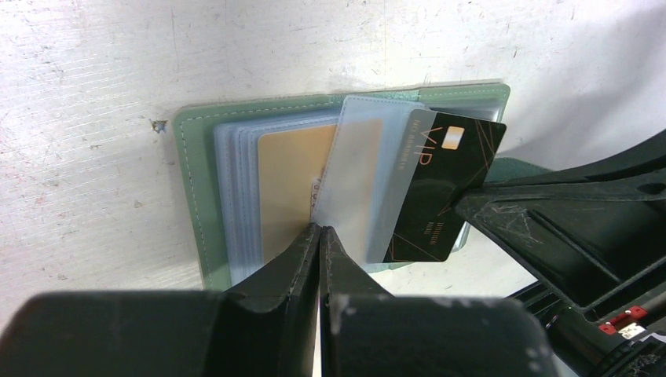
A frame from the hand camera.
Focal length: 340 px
Prompt: Would the grey-green card holder at x=193, y=188 be too far for the gripper if its fingertips can move just 12 cm?
Response: no

Prompt: Hey, the place where the grey-green card holder at x=193, y=188 is: how would the tan-yellow card at x=287, y=184 have to move to get there, in the camera's left/right, up/down and forward/back? Use centimetres. Round it.
Response: 3 cm to the left, 0 cm down, 1 cm back

